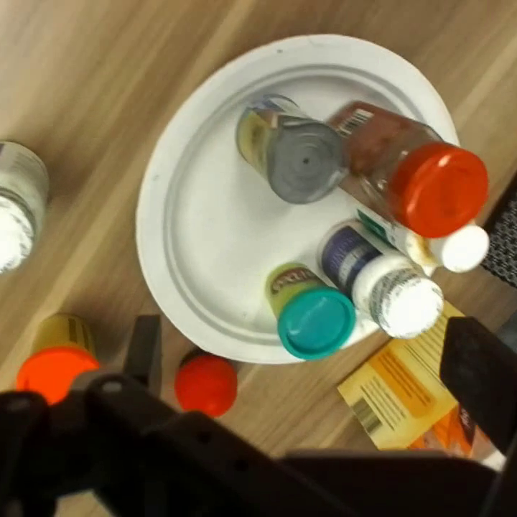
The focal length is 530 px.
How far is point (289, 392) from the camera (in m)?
0.425
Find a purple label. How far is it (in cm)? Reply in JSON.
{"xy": [347, 252], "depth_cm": 33.4}
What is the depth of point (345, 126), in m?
0.304
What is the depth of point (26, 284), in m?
0.338
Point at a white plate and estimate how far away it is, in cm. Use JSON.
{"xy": [220, 230], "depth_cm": 34.6}
